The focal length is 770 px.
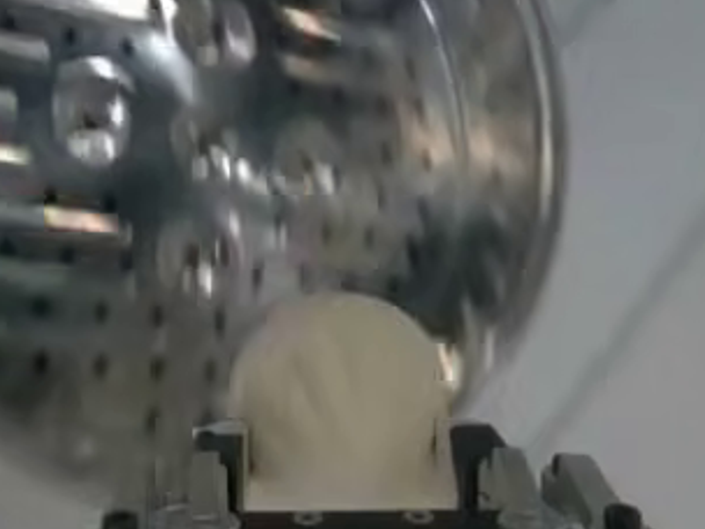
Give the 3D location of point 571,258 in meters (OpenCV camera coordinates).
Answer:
(0.184, -0.005, 0.655)

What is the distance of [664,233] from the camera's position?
70.3 centimetres

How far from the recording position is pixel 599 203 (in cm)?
67.2

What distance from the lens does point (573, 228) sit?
2.160 feet

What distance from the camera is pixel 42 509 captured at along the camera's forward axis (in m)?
0.45

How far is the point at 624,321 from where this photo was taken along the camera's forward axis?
0.65 m

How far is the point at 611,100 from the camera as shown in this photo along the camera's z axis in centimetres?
68.4

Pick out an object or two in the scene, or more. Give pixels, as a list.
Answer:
- held baozi (339, 393)

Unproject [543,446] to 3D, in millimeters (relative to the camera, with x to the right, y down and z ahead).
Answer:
(151, 144, 615)

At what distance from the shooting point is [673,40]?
72.8 cm

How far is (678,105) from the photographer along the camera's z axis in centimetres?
72.6

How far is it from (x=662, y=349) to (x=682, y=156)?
8.11 inches

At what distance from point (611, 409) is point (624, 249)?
5.98 inches
